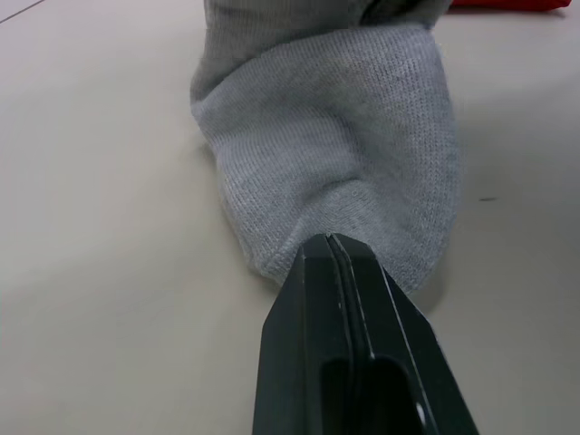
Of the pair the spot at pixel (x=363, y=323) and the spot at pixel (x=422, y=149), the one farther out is the spot at pixel (x=422, y=149).
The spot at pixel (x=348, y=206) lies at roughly 10.7 cm from the camera.
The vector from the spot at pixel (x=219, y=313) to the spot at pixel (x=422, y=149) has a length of 7.0 cm.
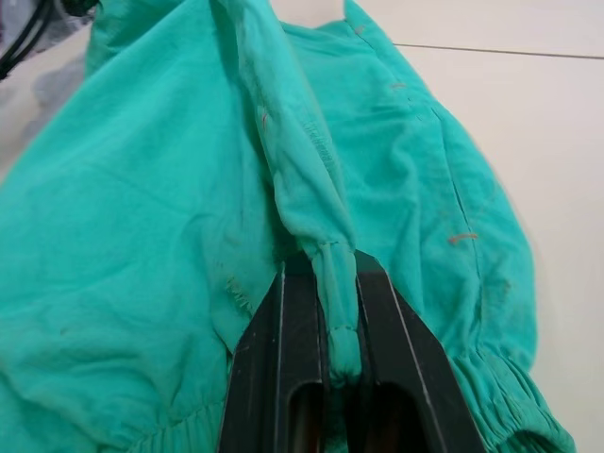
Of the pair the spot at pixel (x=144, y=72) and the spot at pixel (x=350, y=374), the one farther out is the spot at pixel (x=144, y=72).
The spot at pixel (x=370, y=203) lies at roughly 14.2 cm from the camera.
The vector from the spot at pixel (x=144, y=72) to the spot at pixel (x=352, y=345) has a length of 18.3 cm.
